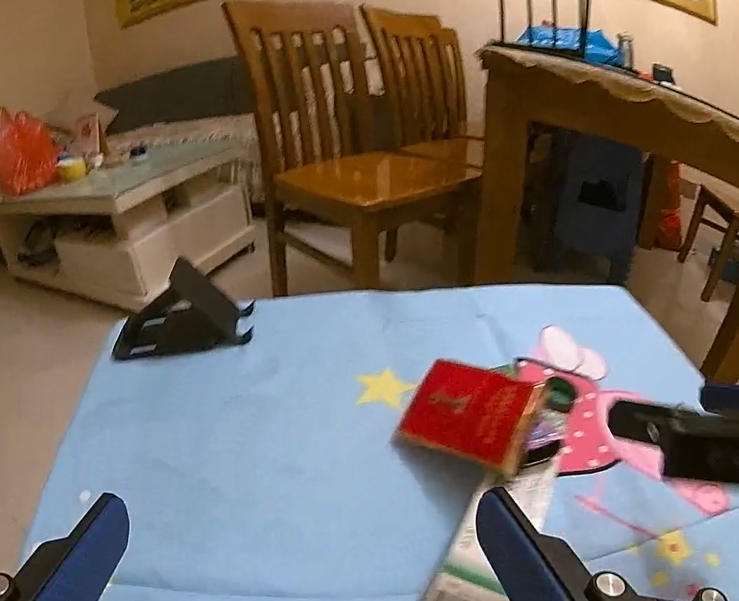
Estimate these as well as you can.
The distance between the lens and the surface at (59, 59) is 240 centimeters.
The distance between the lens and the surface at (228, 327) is 39 centimeters.
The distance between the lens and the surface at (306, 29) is 102 centimeters.
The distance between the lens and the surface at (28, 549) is 19 centimeters.
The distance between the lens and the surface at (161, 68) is 257 centimeters.
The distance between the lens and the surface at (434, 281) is 142 centimeters.
